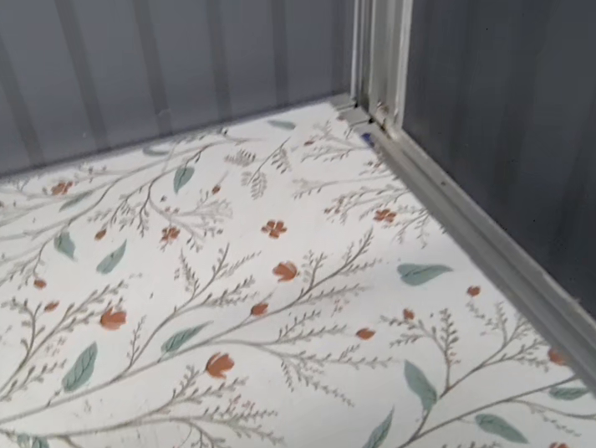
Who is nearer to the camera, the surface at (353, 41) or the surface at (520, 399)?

surface at (520, 399)

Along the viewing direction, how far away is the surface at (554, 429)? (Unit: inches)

10

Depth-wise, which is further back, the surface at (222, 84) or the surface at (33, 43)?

surface at (222, 84)

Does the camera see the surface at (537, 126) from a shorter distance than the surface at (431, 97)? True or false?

true

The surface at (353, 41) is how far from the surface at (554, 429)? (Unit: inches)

14

